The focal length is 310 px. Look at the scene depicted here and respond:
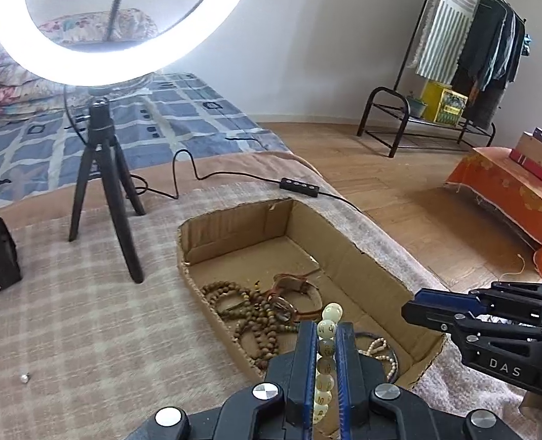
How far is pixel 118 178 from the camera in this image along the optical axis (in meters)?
0.316

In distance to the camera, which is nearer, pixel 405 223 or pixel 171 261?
pixel 171 261

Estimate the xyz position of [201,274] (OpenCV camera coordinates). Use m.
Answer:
(-0.081, 0.061, 0.350)

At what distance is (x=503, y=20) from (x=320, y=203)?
2.175 meters

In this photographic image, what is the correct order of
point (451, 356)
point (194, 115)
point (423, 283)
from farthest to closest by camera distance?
point (194, 115) → point (423, 283) → point (451, 356)

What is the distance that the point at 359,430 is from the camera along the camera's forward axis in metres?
0.058

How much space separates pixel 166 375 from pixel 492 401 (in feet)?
1.140

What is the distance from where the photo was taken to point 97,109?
0.894ft

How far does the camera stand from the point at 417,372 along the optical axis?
8.73 inches

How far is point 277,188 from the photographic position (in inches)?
21.62

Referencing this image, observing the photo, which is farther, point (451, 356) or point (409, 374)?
point (451, 356)

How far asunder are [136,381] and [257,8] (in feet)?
5.670

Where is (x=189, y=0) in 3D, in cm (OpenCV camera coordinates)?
(-9.2, -22.1, 25.1)

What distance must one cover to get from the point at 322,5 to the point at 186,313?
73.61 inches

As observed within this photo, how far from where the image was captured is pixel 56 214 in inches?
15.80

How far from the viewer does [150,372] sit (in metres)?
0.248

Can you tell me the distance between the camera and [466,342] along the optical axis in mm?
143

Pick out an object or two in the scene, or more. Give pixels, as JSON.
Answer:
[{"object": "pale green bead bracelet", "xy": [326, 352]}, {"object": "small white bead", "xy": [23, 377]}]
